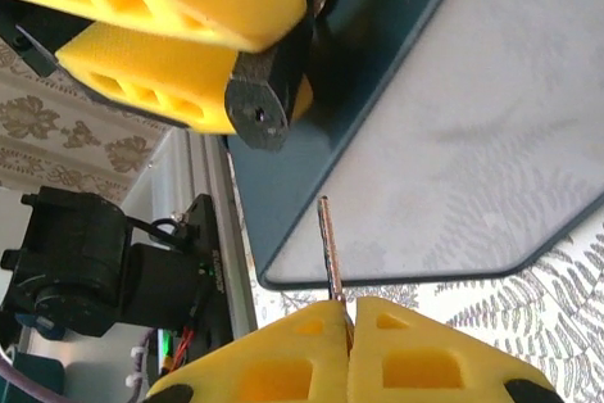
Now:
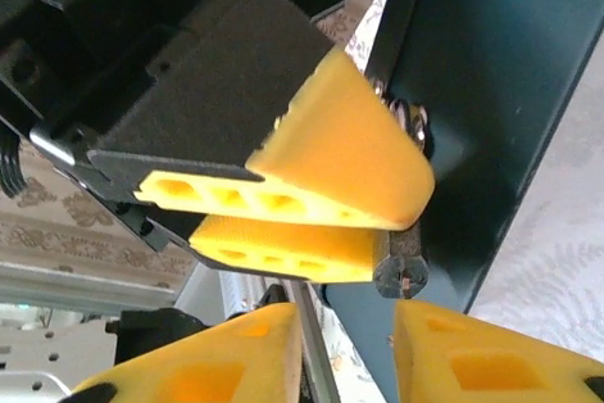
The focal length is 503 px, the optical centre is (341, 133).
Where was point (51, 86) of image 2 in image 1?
out of view
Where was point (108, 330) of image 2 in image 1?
[24, 201]
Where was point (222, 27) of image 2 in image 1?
out of view
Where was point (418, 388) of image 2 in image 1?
on the gripper
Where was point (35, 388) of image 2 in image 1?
out of view
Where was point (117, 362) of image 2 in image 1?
[27, 232]
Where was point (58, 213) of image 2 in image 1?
out of view
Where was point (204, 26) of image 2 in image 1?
out of view
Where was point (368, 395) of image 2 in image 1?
hidden
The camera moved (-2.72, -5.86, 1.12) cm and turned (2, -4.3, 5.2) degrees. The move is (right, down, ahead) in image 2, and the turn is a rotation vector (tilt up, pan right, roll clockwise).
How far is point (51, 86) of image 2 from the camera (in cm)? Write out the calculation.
In image 1: out of view, so can't triangulate
Estimated depth ≈ 11.6 cm
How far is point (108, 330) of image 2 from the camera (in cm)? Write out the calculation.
In image 1: (24, 201)
Lens distortion: small
With the camera's turn undone = (24, 201) rotated by (-2, 4.3, -5.2) degrees = (81, 242)
Parallax in y = 242 - 330 = -88 px
Pixels from centre = 242 - 133 = 109 px
Depth = (focal length · move down - pixels from centre · move ahead) / parallax = (503 · (-5.86) - 109 · 1.12) / (-88) = (-2947.58 - 122.08) / (-88) = -3069.66 / (-88) = 34.9 cm
